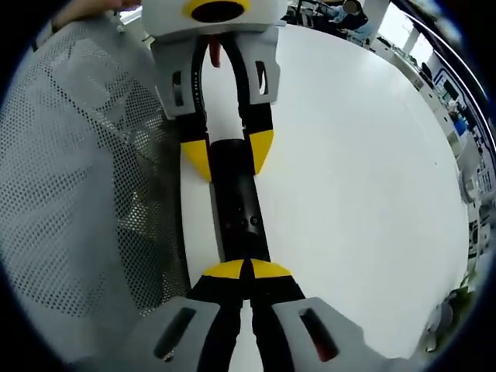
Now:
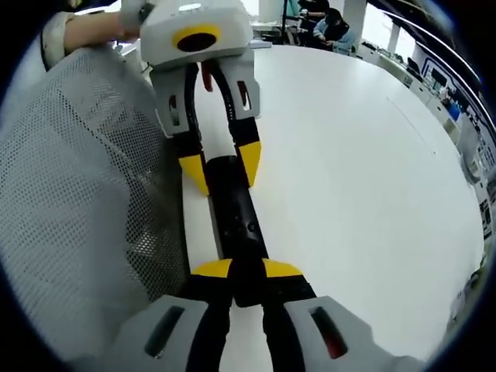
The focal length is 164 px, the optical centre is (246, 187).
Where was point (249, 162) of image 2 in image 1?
[258, 150]
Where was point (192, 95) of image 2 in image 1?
[200, 73]
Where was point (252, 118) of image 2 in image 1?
[267, 104]
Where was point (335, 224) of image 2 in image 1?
[337, 224]
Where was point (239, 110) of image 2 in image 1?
[255, 94]
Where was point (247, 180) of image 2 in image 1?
[253, 168]
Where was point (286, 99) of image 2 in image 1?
[298, 84]
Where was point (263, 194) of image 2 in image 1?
[268, 183]
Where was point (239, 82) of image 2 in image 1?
[257, 62]
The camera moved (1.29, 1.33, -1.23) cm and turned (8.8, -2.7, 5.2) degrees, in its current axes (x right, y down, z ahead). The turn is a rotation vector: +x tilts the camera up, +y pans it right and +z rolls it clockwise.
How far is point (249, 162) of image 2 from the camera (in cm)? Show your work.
In image 1: (258, 150)
Lens distortion: small
With the camera's turn undone = (258, 150) rotated by (-8.8, 2.7, -5.2) degrees = (263, 174)
Disparity in x = 263 - 249 = 14 px
Pixels from centre = 263 - 246 = 17 px
Depth = (focal length * move right - pixels from centre * move ahead) / disparity = (164 * 1.29 - 17 * (-1.23)) / 14 = (211.56 - (-20.91)) / 14 = 232.47 / 14 = 16.6 cm
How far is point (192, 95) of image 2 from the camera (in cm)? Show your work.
In image 1: (200, 73)
Lens distortion: too large to triangulate
Depth by eye ≈ 13.4 cm
